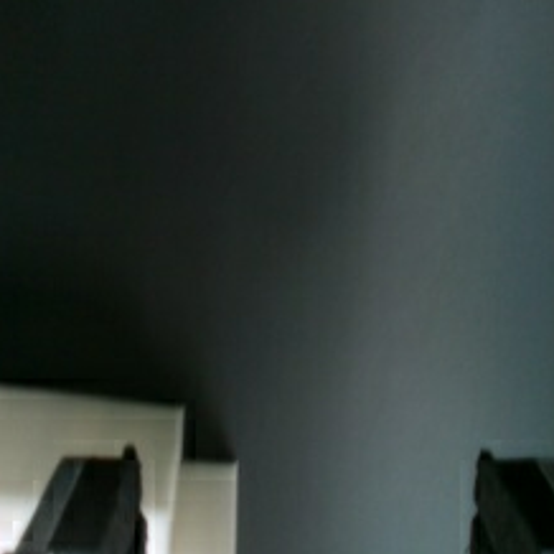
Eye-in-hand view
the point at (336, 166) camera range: 13.2 cm
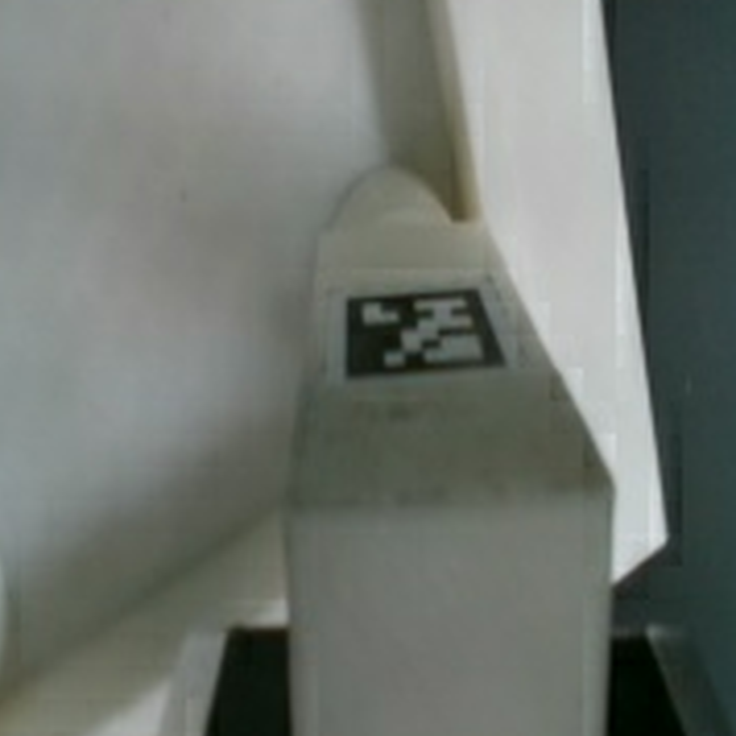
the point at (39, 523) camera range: 15.4 cm
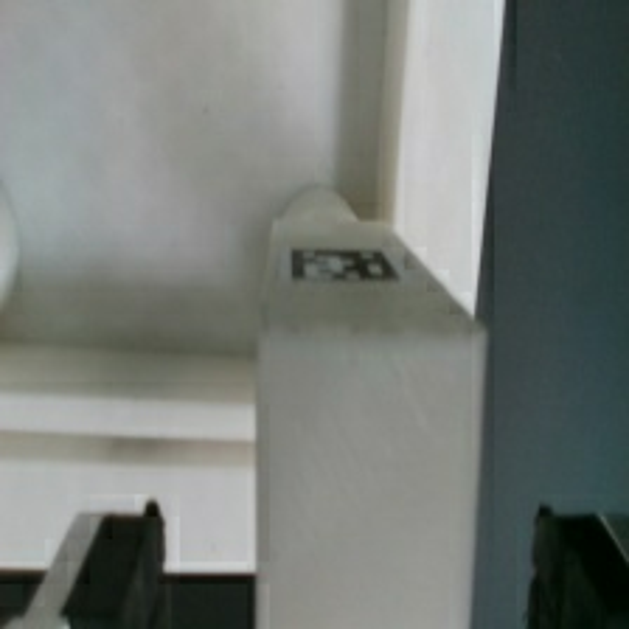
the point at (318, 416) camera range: 6.2 cm
